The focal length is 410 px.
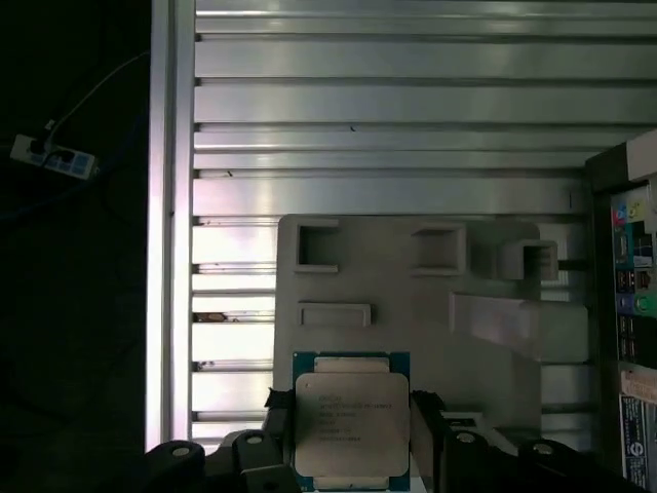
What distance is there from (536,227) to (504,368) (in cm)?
12.0

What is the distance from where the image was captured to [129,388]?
3.699ft

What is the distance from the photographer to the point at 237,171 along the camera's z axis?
34.4 centimetres

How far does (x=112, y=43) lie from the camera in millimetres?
1181

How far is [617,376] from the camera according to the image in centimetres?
32.0

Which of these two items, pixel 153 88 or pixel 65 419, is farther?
pixel 65 419

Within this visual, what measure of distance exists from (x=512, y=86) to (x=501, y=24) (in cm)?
5.8

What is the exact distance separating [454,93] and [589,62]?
125 millimetres

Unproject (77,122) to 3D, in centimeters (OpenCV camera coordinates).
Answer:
(-72.1, -37.5, 116.5)

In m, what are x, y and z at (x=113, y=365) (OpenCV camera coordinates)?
(-0.597, 0.315, 1.129)

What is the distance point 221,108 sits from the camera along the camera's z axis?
34.5 centimetres

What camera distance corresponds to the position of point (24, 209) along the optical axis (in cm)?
113.6

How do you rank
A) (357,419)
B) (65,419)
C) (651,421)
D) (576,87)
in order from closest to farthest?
(357,419) < (651,421) < (576,87) < (65,419)

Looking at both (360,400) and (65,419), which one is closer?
(360,400)

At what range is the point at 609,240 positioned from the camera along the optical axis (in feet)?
1.068

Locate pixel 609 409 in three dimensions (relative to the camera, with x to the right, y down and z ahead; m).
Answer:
(0.225, 0.125, 0.320)

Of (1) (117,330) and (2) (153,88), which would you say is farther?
(1) (117,330)

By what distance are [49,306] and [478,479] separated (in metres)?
1.318

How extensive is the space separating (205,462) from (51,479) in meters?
1.379

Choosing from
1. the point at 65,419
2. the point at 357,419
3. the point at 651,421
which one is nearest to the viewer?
the point at 357,419

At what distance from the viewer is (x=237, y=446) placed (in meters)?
0.107

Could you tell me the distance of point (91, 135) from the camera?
1162mm

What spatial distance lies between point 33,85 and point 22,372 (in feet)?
2.698
